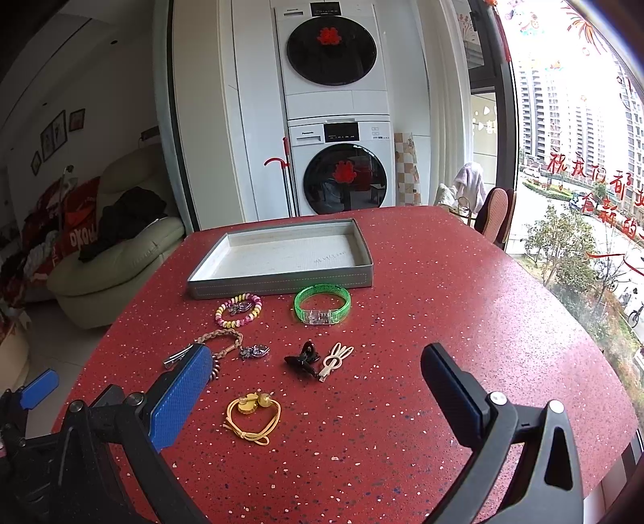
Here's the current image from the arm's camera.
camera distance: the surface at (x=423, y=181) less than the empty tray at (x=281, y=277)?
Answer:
no
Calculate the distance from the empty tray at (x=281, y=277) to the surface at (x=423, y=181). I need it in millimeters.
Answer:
about 1515 millimeters
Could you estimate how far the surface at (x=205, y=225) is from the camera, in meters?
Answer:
about 1.204 meters
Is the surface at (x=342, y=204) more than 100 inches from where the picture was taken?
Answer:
no
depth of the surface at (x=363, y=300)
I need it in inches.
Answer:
about 13.2 inches
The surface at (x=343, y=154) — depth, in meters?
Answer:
about 1.283 meters
